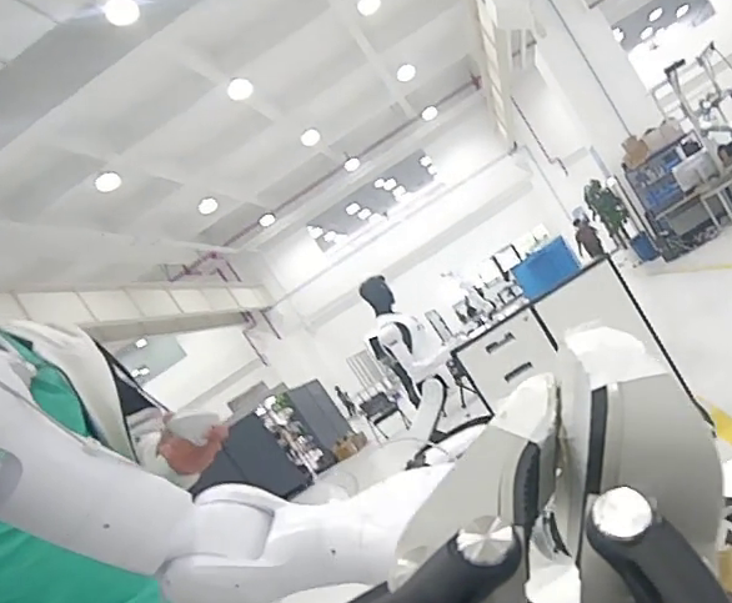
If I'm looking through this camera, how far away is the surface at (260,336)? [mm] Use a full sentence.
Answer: The distance between the lens and the surface at (260,336) is 7165 millimetres.
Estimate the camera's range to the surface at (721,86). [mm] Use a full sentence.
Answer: The surface at (721,86) lies at roughly 6243 millimetres from the camera.
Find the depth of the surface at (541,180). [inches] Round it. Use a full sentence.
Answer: The surface at (541,180) appears at a camera distance of 257 inches.
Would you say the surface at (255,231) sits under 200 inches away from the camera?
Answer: no
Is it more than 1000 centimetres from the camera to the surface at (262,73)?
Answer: no
